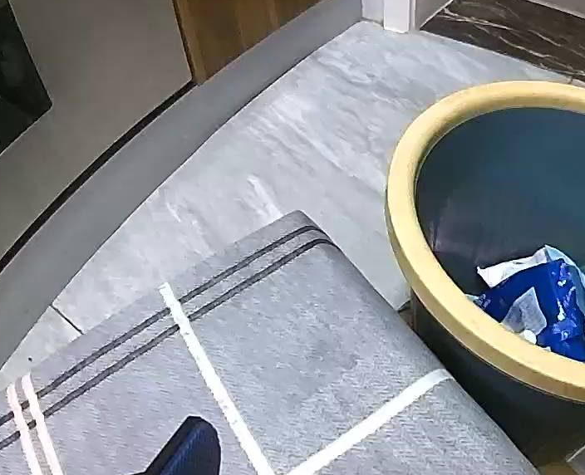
Measured from the camera, the farther of point (103, 54) and point (254, 400) is point (103, 54).
Going straight from point (192, 90) to point (426, 181) covers 481 mm.
The picture puts point (307, 461) at a depth of 241 mm.
Measured in 3D, the distance from point (502, 334) to point (287, 394) is 118 mm.
The range from the camera to point (287, 394) is 265 mm.
